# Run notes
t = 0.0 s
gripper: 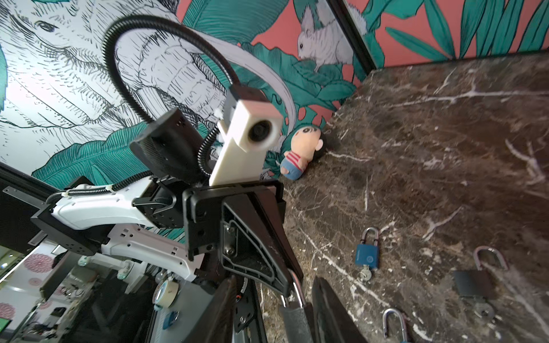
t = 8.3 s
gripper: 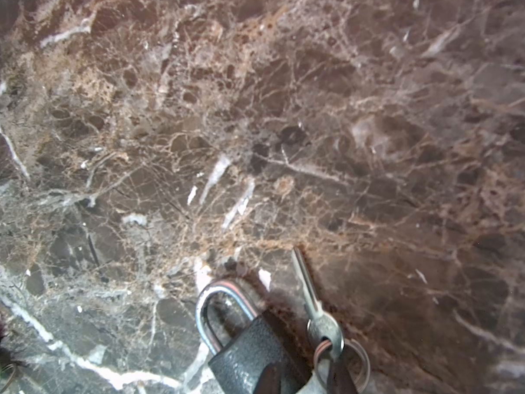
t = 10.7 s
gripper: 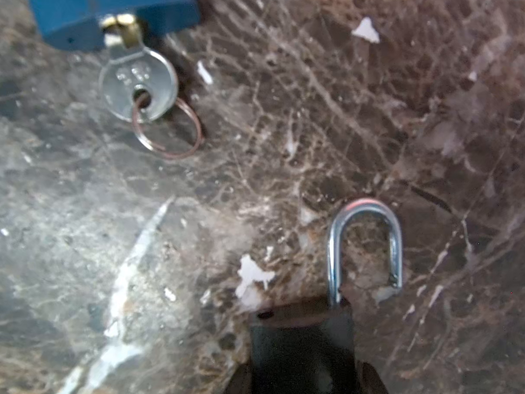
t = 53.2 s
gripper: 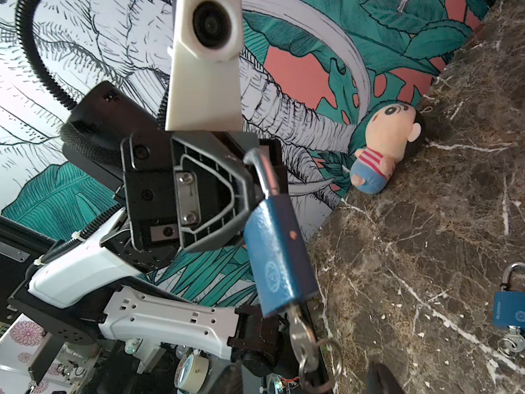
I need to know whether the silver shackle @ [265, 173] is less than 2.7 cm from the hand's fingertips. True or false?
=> False
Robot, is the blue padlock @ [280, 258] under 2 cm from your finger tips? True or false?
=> False
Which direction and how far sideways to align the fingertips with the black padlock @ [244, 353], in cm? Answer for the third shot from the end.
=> 2.0 cm left
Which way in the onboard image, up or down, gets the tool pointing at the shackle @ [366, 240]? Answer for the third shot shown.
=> Up
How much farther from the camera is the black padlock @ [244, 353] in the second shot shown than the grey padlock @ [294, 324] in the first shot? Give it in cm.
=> 4.4 cm
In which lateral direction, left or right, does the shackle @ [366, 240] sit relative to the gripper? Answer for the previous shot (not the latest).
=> Right
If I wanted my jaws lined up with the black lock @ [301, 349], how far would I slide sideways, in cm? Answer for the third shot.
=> 0.1 cm right
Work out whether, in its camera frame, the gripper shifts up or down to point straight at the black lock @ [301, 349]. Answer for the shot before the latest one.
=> Up
